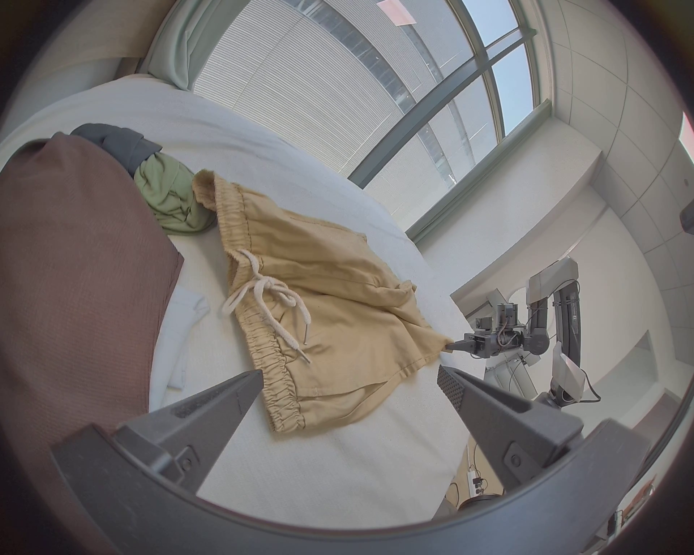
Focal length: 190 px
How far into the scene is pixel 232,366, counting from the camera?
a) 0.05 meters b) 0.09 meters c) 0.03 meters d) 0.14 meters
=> d)
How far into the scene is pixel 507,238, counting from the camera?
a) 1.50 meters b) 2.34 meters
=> a)
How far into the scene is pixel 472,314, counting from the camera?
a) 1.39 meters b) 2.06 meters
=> b)
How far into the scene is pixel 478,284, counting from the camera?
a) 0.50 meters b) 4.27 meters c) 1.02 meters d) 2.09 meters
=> d)
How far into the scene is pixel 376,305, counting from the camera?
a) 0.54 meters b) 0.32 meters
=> b)
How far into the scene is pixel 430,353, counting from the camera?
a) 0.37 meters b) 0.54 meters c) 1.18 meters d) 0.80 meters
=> a)
